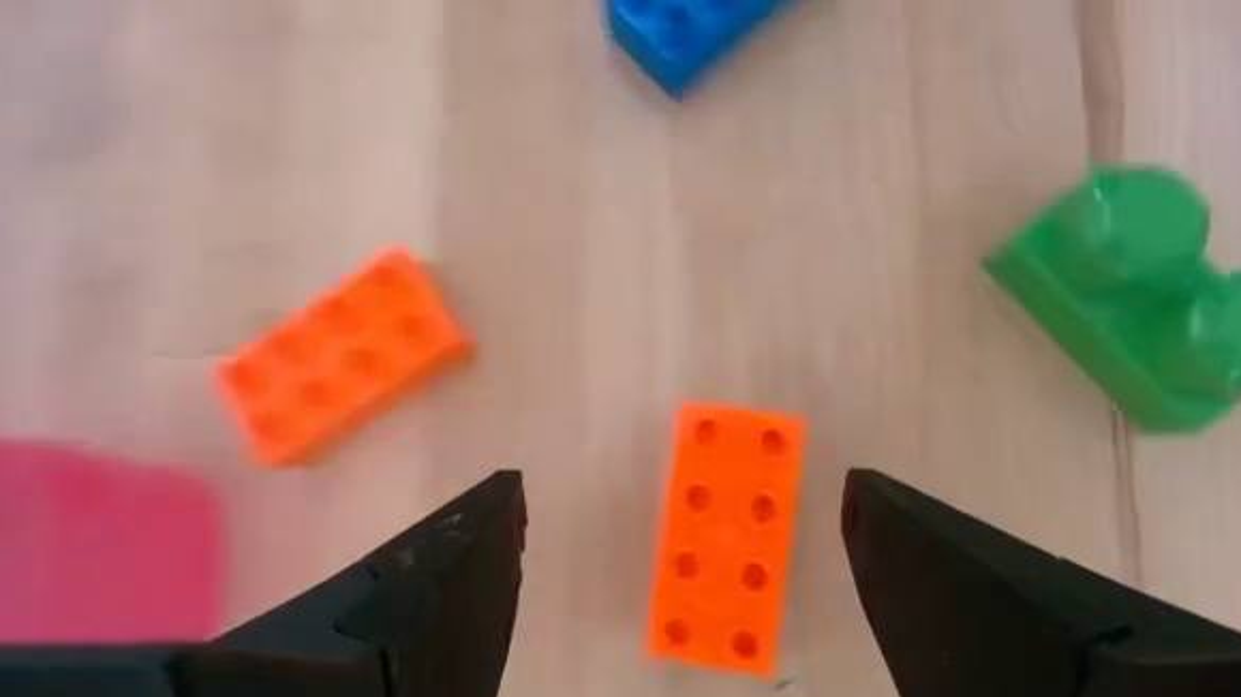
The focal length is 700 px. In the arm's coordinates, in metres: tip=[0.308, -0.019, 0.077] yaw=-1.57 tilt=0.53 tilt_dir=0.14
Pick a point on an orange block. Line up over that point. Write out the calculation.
Orange block: pixel (726, 537)
Where the gripper would land: (683, 514)
Error right in the image: about 0.010 m
Error up in the image: about -0.005 m
Image right, in the arm's axes = (cos(yaw), sin(yaw)) = (cos(-1.57), sin(-1.57)) = (0.001, -1.000)
Image up, in the arm's axes = (-sin(yaw), cos(yaw)) = (1.000, 0.001)
Move = error right * image right + error up * image up = 0.010 * (0.001, -1.000) + (-0.005) * (1.000, 0.001) = (-0.005, -0.010) m
New position = tip + move = (0.308, -0.019) + (-0.005, -0.010) = (0.303, -0.029) m
Length of the move = sqrt((-0.005)^2 + (-0.010)^2) = 0.011 m
Lined up before moving (within 0.02 m)? 0.011 < 0.02, so yes
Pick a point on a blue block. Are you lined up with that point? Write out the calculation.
Blue block: pixel (679, 33)
Where the gripper would land: (683, 514)
Error right in the image: about 0.002 m
Error up in the image: about 0.129 m
Image right, in the arm's axes = (cos(yaw), sin(yaw)) = (cos(-1.57), sin(-1.57)) = (0.001, -1.000)
Image up, in the arm's axes = (-sin(yaw), cos(yaw)) = (1.000, 0.001)
Move = error right * image right + error up * image up = 0.002 * (0.001, -1.000) + 0.129 * (1.000, 0.001) = (0.129, -0.002) m
New position = tip + move = (0.308, -0.019) + (0.129, -0.002) = (0.437, -0.021) m
Length of the move = sqrt(0.129^2 + (-0.002)^2) = 0.129 m
Lined up (within 0.02 m)? 0.129 >= 0.02, so no
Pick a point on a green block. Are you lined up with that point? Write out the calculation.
Green block: pixel (1139, 302)
Where the gripper would land: (683, 514)
Error right in the image: about 0.107 m
Error up in the image: about 0.048 m
Image right, in the arm's axes = (cos(yaw), sin(yaw)) = (cos(-1.57), sin(-1.57)) = (0.001, -1.000)
Image up, in the arm's axes = (-sin(yaw), cos(yaw)) = (1.000, 0.001)
Move = error right * image right + error up * image up = 0.107 * (0.001, -1.000) + 0.048 * (1.000, 0.001) = (0.048, -0.107) m
New position = tip + move = (0.308, -0.019) + (0.048, -0.107) = (0.356, -0.126) m
Length of the move = sqrt(0.048^2 + (-0.107)^2) = 0.117 m
Lined up (within 0.02 m)? 0.117 >= 0.02, so no
